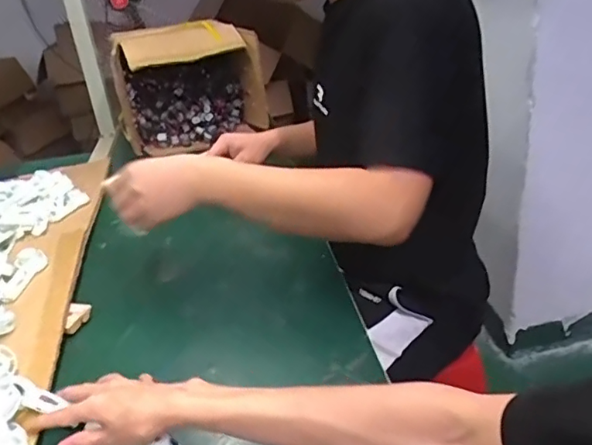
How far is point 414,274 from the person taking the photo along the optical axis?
86.3cm

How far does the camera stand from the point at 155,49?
1.228m

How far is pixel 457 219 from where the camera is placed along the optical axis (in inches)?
34.80

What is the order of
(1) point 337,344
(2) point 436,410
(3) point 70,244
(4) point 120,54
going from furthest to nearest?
(4) point 120,54, (3) point 70,244, (1) point 337,344, (2) point 436,410

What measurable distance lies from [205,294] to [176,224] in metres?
0.167

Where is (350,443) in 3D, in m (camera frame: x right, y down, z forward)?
(0.039, 0.157, 0.393)

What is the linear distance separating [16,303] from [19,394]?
0.654 feet

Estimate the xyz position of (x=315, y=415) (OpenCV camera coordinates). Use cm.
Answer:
(1.4, 14.3, 40.9)

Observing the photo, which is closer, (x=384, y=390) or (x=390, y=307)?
(x=384, y=390)

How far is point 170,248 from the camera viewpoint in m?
0.856

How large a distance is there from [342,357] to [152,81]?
844mm

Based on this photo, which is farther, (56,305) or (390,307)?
(390,307)

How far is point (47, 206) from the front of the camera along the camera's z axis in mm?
925

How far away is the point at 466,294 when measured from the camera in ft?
2.956

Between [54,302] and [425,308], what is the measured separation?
0.534 m

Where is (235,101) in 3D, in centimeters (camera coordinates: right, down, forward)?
(-14.0, -28.0, 128.6)

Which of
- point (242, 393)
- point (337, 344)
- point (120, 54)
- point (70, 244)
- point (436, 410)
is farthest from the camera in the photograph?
point (120, 54)

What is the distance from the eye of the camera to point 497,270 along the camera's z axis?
1481 millimetres

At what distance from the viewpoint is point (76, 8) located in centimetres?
121.3

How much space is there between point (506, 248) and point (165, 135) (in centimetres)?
92.2

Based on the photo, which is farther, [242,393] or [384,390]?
[242,393]

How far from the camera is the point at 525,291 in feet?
4.965

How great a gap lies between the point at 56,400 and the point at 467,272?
2.076ft
